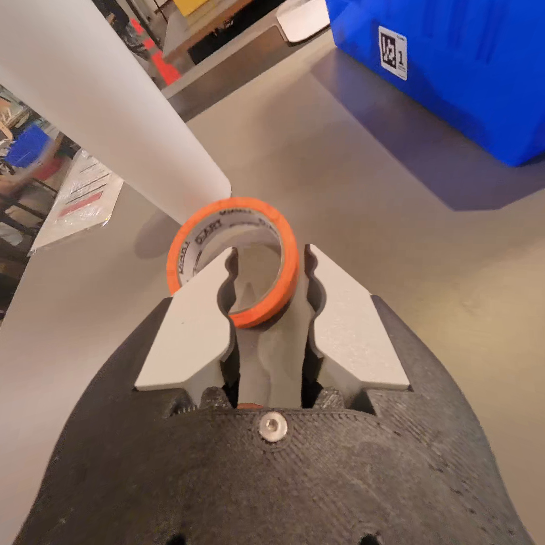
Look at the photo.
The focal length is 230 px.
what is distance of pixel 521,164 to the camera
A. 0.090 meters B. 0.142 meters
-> B. 0.142 meters
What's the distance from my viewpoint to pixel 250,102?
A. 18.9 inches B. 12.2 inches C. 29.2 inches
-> B. 12.2 inches
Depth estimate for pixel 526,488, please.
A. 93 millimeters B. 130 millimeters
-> A. 93 millimeters
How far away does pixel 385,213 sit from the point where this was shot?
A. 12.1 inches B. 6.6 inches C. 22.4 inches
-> B. 6.6 inches
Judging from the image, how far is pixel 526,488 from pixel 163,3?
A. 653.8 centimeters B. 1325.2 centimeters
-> A. 653.8 centimeters
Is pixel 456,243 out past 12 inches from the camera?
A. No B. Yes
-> A. No
